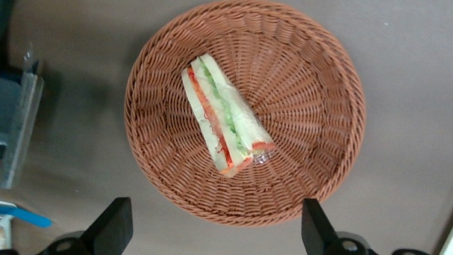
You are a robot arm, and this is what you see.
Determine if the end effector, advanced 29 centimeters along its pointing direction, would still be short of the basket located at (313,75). Nope.
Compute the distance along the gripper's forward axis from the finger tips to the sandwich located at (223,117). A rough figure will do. ~15 centimeters.
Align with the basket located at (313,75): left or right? Right.
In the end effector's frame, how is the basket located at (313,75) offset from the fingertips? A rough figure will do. Right: 11 centimeters, up: 6 centimeters, forward: 22 centimeters.
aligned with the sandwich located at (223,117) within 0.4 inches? Nope.
